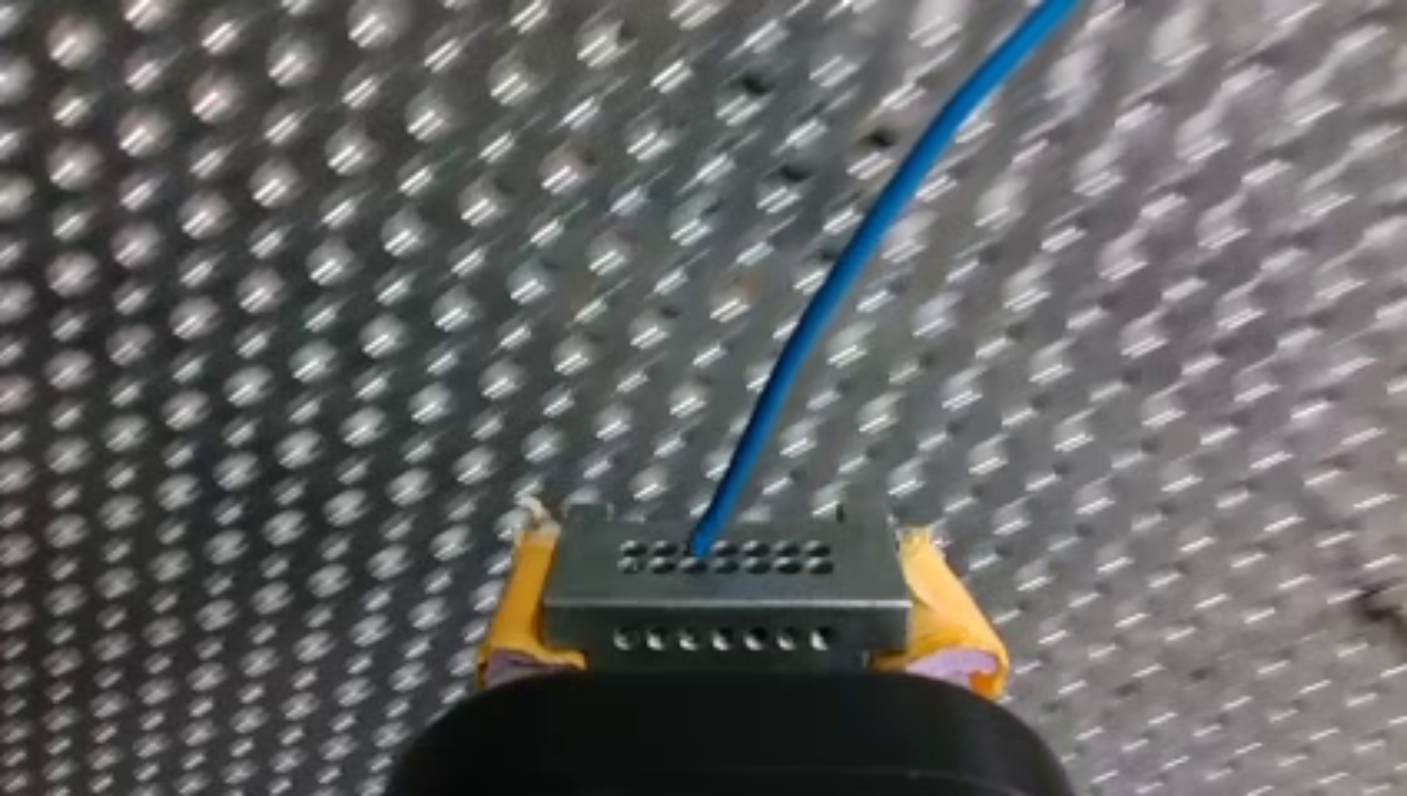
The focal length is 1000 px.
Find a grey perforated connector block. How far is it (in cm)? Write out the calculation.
Location: (788, 605)
Edge pixels: (545, 588), (904, 588)
Apparent span = 904 - 545 = 359 px
Real span ~ 4.0 cm
Depth = focal length * real span / apparent span = 1000 * 4.0 / 359 = 11.1 cm
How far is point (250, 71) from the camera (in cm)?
20.2
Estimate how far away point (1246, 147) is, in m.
0.195
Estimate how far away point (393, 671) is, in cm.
29.5
